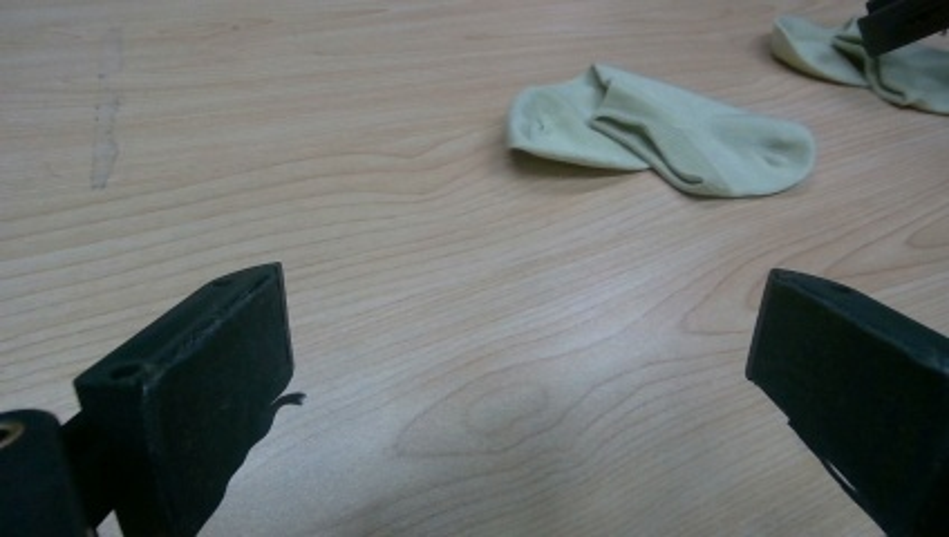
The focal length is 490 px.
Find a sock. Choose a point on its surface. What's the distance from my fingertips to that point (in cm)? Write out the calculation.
Where the fingertips would meet: pixel (518, 296), depth: about 11.2 cm
Sock: pixel (726, 153), depth: about 21.7 cm
Ahead = object depth - fingertip depth = 21.7 - 11.2 = 10.5 cm
Right of the fingertips: about 10.4 cm
Down from the fingertips: about -5.8 cm
Distance = sqrt(ahead^2 + right^2 + down^2) = sqrt(10.5^2 + 10.4^2 + (-5.8)^2) = 15.9 cm
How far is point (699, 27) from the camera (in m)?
0.34
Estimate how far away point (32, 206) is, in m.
0.17
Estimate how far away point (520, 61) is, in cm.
28.1
